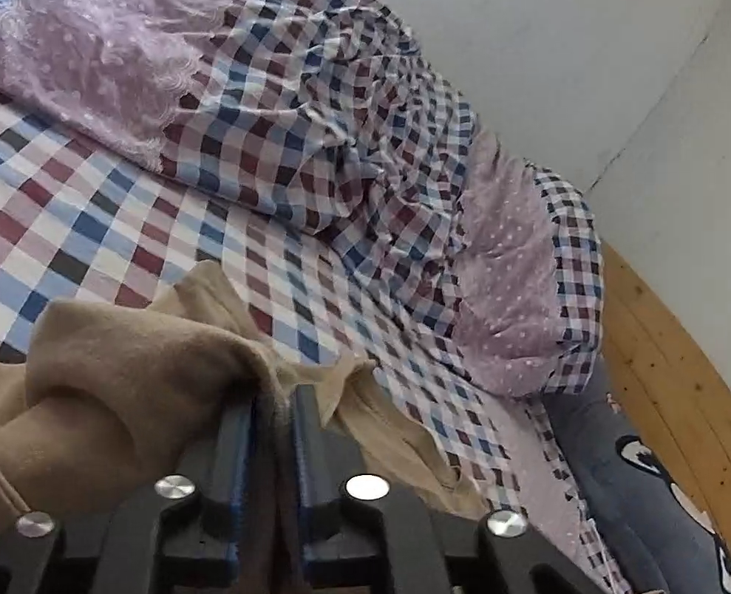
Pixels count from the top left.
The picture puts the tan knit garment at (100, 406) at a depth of 0.10m.
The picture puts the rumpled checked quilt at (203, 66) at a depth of 0.46m.
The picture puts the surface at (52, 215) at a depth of 0.26m.
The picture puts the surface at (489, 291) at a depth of 0.80m.
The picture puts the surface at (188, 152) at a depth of 0.43m.
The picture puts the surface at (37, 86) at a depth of 0.30m.
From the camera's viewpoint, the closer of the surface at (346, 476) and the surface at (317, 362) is the surface at (346, 476).
